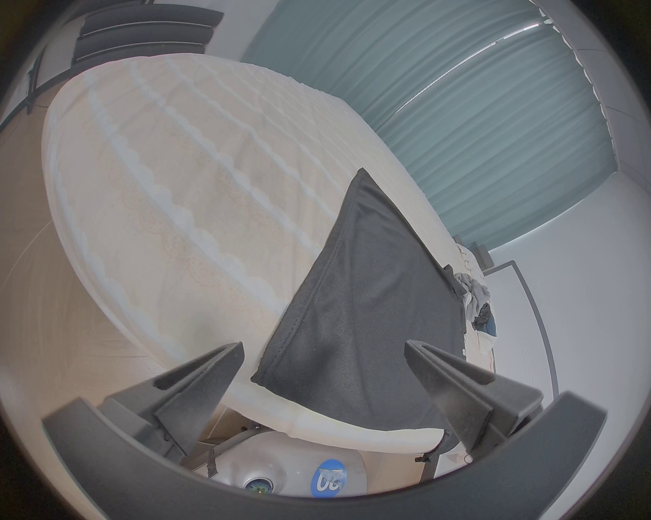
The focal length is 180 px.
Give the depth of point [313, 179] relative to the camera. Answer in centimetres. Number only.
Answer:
25.2
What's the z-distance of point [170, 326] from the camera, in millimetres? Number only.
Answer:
84
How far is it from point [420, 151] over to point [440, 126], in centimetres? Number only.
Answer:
28.0
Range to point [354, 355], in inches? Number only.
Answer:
6.4
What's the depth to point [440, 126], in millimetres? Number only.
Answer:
1052
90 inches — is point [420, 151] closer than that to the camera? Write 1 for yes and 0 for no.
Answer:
1
